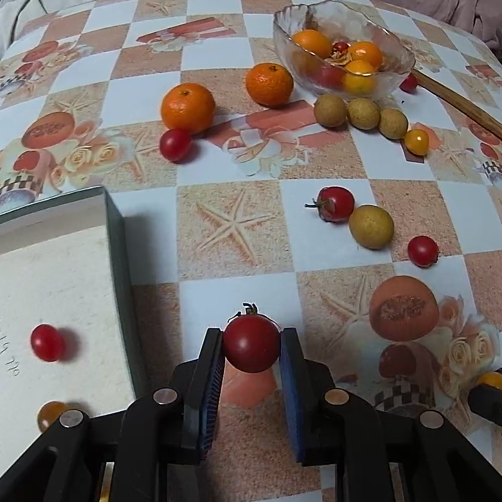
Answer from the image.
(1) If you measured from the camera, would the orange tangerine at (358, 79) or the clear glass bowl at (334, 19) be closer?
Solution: the orange tangerine
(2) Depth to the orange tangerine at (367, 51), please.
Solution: 22.1 cm
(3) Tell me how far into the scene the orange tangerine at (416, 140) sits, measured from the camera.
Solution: 20.6 cm
